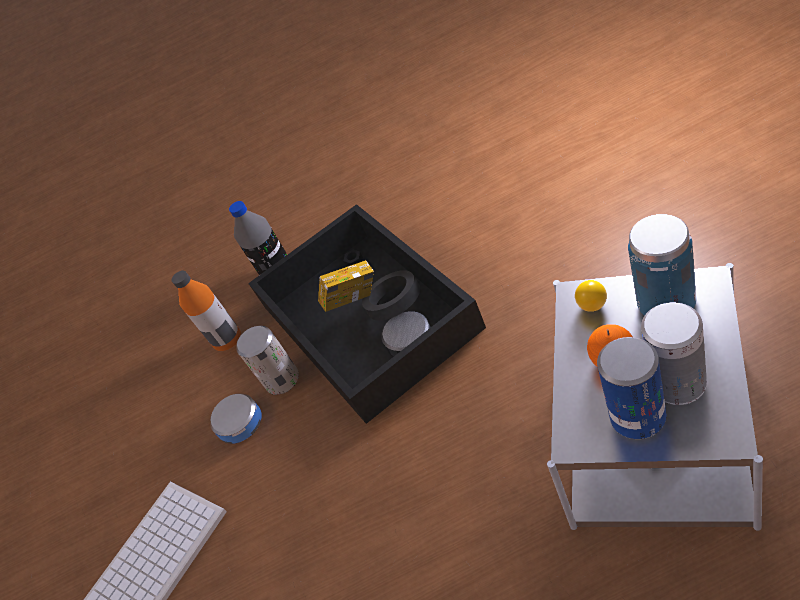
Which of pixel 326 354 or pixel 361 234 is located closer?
pixel 326 354

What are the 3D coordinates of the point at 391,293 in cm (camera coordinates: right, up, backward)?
(-1.6, 1.2, -149.0)

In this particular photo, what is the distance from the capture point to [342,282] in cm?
137.9

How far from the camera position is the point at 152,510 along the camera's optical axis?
132.3 centimetres

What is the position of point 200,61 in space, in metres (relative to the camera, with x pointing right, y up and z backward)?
(-0.580, 0.694, -2.346)

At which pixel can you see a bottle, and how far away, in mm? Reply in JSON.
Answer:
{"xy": [256, 238], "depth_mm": 1509}

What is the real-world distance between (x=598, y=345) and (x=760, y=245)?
474 millimetres

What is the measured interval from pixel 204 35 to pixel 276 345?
1451mm

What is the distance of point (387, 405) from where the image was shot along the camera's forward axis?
1328mm

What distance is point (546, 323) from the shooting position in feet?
4.386

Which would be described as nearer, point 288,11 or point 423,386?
point 423,386

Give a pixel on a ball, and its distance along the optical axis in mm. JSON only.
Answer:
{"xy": [590, 295], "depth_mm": 1071}

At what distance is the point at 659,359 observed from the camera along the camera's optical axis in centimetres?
91.0

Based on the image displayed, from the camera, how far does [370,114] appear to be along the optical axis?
1.894 meters

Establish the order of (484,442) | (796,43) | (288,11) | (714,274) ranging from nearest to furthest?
(714,274) < (484,442) < (796,43) < (288,11)

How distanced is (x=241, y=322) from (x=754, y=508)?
970 millimetres

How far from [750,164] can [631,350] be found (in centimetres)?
70.1

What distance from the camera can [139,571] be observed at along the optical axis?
1258 mm

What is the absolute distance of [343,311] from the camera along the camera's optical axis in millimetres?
1500
